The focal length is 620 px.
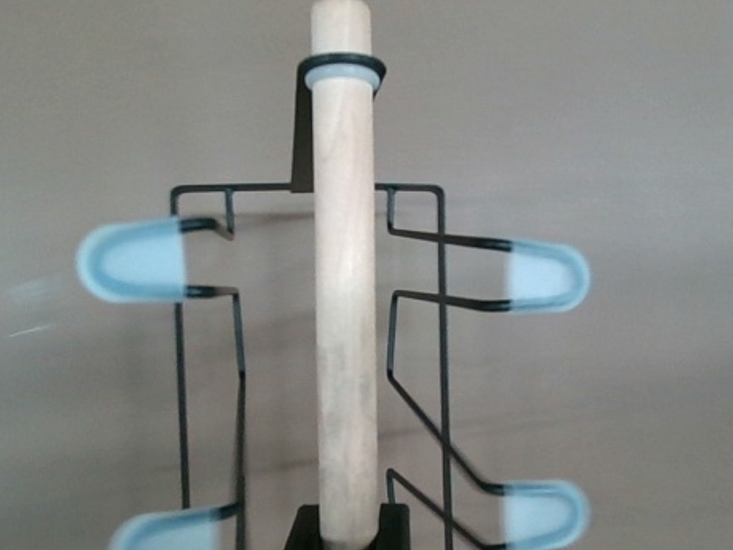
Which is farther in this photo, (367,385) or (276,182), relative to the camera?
(276,182)

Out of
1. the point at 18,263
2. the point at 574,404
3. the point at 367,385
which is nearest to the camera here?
the point at 367,385

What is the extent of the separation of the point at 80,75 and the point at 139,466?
0.740 ft

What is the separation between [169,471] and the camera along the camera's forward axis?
36.1cm

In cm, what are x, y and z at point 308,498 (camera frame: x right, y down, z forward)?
(-3.5, 13.4, 36.7)

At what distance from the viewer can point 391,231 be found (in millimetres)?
370

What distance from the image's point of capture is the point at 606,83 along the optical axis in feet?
1.254

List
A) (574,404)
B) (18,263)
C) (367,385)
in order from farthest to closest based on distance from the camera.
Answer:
(574,404)
(18,263)
(367,385)

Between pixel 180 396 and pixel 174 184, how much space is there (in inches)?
4.84

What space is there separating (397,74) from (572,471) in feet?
0.878

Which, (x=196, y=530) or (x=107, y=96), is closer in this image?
(x=196, y=530)

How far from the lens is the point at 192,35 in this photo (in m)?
0.364

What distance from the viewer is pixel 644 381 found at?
383mm

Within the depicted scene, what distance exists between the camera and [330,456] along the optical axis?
136 millimetres

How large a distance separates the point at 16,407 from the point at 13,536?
0.246 feet

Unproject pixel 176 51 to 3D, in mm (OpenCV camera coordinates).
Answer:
(-108, -127, 363)

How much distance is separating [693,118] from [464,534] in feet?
0.983

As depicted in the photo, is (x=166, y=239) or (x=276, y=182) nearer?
(x=166, y=239)

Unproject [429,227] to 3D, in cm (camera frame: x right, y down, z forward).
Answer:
(3.8, -2.8, 37.4)

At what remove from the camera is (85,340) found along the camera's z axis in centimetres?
35.8

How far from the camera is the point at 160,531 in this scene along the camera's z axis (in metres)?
0.152

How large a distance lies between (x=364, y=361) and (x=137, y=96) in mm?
286

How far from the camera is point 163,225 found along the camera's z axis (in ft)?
0.510
